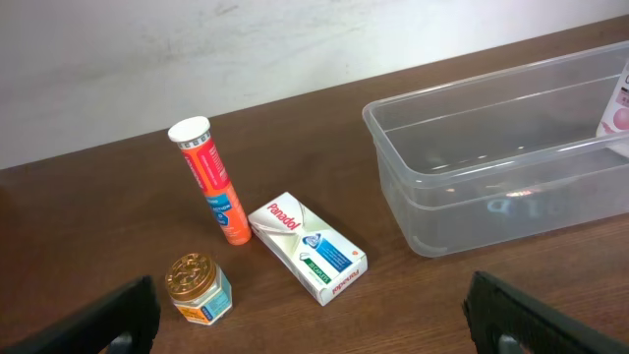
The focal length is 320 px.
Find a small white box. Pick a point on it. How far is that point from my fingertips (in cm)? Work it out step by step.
Where the fingertips would meet: pixel (312, 291), depth: about 9.5 cm
Small white box: pixel (324, 260), depth: about 26.7 cm
Forward = object depth - fingertip depth = 26.7 - 9.5 = 17.2 cm
Right of the fingertips: about 0.9 cm
Down from the fingertips: about 3.5 cm
Straight-line distance = sqrt(forward^2 + right^2 + down^2) = sqrt(17.2^2 + 0.9^2 + 3.5^2) = 17.6 cm
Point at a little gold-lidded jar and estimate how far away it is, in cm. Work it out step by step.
Position in the image: (198, 284)
Edge pixels: (176, 261), (221, 315)
Span in the image = sqrt((221 - 176)^2 + (315 - 261)^2) = 70 px
Real span: about 5.8 cm
Depth = focal length * real span / span in the image = 320 * 5.8 / 70 = 26.5 cm
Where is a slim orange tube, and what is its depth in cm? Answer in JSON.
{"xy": [189, 133], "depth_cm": 25.5}
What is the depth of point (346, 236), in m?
0.315
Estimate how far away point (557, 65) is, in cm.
29.7
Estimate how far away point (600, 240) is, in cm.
26.2
